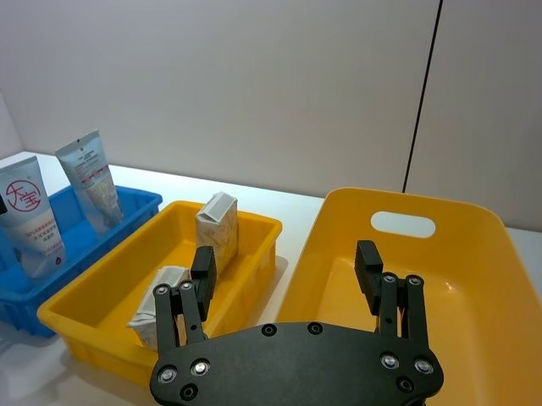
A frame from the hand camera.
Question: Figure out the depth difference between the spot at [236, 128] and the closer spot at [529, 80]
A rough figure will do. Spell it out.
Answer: one hundred eighty-nine millimetres

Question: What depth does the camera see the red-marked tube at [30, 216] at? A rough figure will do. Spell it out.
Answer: three hundred sixty-nine millimetres

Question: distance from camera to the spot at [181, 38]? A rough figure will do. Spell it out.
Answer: five hundred ninety millimetres

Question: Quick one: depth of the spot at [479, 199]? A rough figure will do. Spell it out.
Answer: five hundred seventy-eight millimetres

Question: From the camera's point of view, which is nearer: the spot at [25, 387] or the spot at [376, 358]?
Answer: the spot at [376, 358]

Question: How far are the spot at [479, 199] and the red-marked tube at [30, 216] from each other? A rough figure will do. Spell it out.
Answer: six hundred sixty-seven millimetres

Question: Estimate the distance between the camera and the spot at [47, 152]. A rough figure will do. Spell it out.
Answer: eight hundred fifty-eight millimetres

